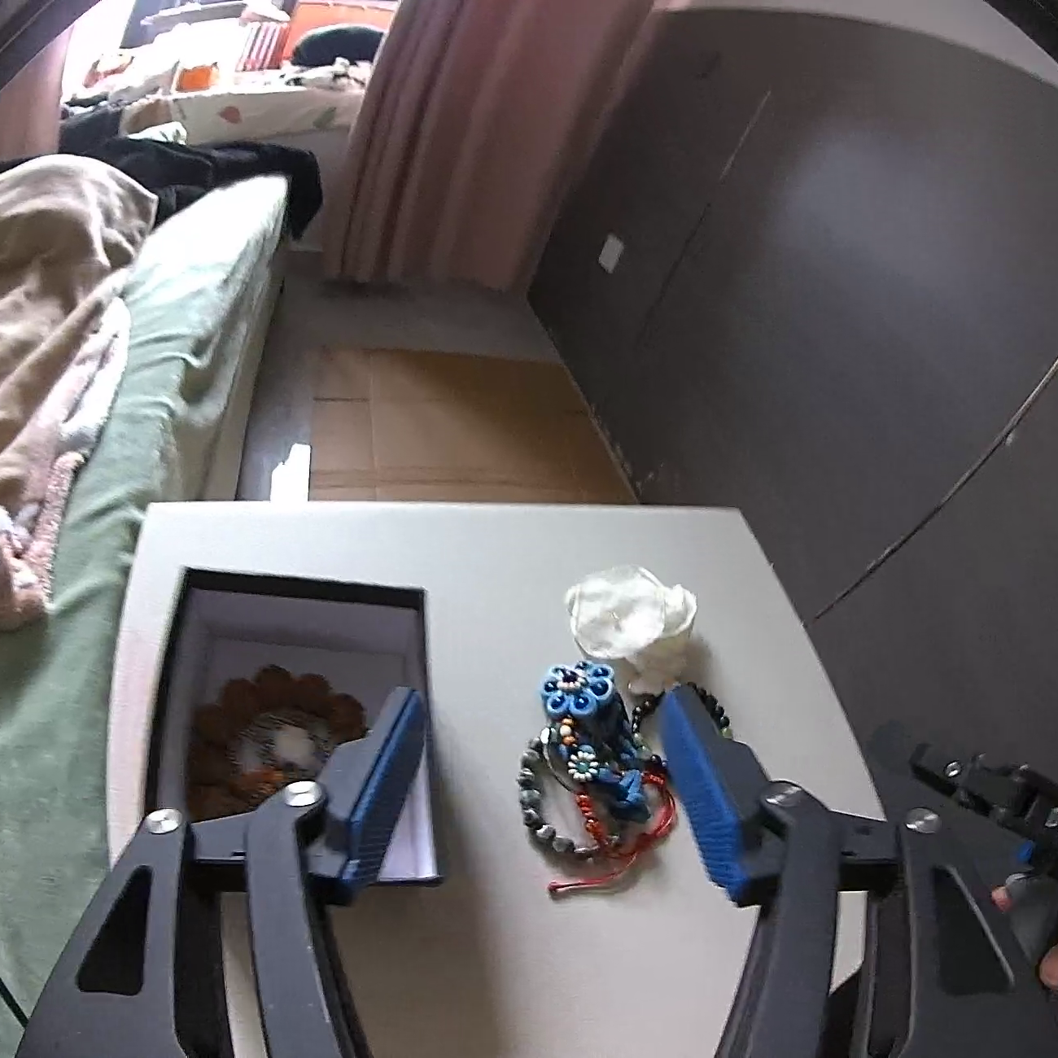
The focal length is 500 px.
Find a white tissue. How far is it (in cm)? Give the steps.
Location: (624, 611)
Endpoints: (566, 596), (686, 652)
Size in the image = √((686 - 566)² + (652 - 596)²) = 132 px
Physical size ≈ 7.8 cm
Distance = focal length × physical size / size in the image = 500 × 7.8 / 132 = 29.5 cm
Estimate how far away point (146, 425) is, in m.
0.28
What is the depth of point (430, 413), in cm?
105.8
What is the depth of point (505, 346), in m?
1.34
